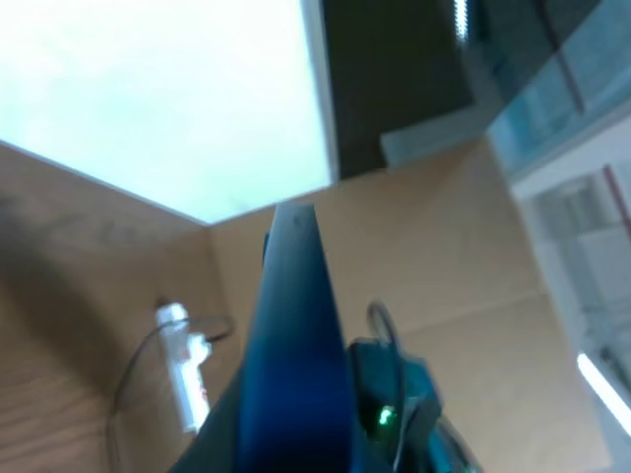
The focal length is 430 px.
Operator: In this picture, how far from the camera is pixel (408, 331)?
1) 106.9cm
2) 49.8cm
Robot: 1
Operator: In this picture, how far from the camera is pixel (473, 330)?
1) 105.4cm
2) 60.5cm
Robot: 1
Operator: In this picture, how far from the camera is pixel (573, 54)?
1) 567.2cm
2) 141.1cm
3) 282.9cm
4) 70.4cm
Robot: 3
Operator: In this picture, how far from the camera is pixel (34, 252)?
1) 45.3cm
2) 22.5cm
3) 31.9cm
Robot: 1
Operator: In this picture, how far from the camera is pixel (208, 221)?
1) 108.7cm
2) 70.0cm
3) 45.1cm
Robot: 1
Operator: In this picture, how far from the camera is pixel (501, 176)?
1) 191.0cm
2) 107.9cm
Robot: 2
